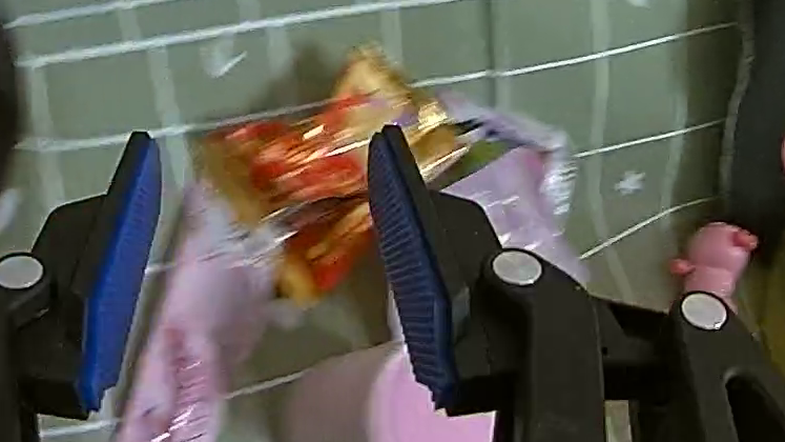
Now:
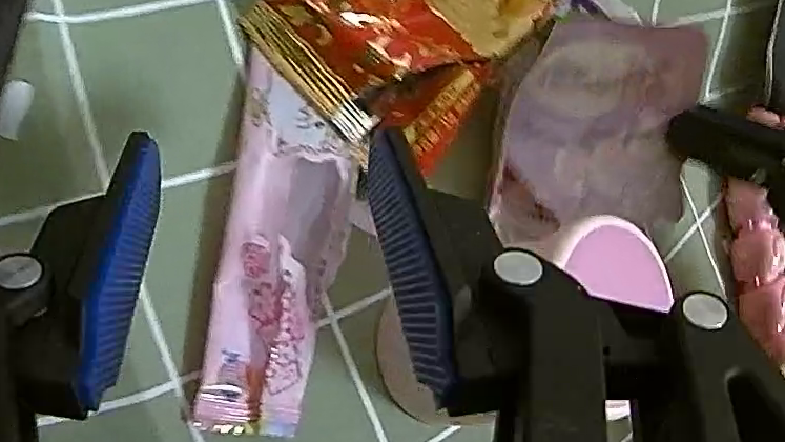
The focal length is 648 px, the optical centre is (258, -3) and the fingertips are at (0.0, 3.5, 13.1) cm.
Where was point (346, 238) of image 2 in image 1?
[260, 329]
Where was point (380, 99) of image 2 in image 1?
[298, 218]
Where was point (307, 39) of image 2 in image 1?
[237, 170]
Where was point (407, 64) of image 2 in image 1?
[321, 192]
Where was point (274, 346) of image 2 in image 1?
[190, 405]
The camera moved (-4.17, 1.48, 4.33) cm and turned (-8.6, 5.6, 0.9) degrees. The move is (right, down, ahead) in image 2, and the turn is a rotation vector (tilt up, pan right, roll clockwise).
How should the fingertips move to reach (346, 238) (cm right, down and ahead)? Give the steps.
Match in image 1: (260, 329)
Lens distortion: significant, but it mostly cancels in the depth
Corrected for the turn = (260, 329) rotated by (8.6, -5.6, -0.9) degrees = (202, 216)
Shift in x = 202 - 346 = -144 px
Pixels from centre = 202 - 258 = -56 px
Depth = (focal length * move right - pixels from centre * move ahead) / shift = (648 * (-4.17) - (-56) * 4.33) / (-144) = (-2702.16 - (-242.48)) / (-144) = -2459.68 / (-144) = 17.1 cm
Right of the camera ≈ 2.5 cm
Down from the camera ≈ 6.7 cm
Offset = (right, down, depth) - fingertips = (2.5, 6.7, 17.1) - (0.0, 3.5, 13.1) = (2.5, 3.2, 4.0) cm
Between the fingers? no
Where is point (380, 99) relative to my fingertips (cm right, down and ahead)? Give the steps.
Match in image 1: (298, 218)
Lens distortion: small
Corrected for the turn = (298, 218) rotated by (8.6, -5.6, -0.9) degrees = (237, 114)
Shift in x = 237 - 380 = -143 px
Pixels from centre = 237 - 258 = -21 px
Depth = (focal length * move right - pixels from centre * move ahead) / shift = (648 * (-4.17) - (-21) * 4.33) / (-143) = (-2702.16 - (-90.93)) / (-143) = -2611.23 / (-143) = 18.3 cm
Right of the camera = (x - centre x) * depth / focal length = (380 - 258) * 18.3 / 648 = 3.4 cm
Down from the camera = (y - centre y) * depth / focal length = (99 - (-3)) * 18.3 / 648 = 2.9 cm
Offset = (right, down, depth) - fingertips = (3.4, 2.9, 18.3) - (0.0, 3.5, 13.1) = (3.4, -0.6, 5.2) cm
Between the fingers? no
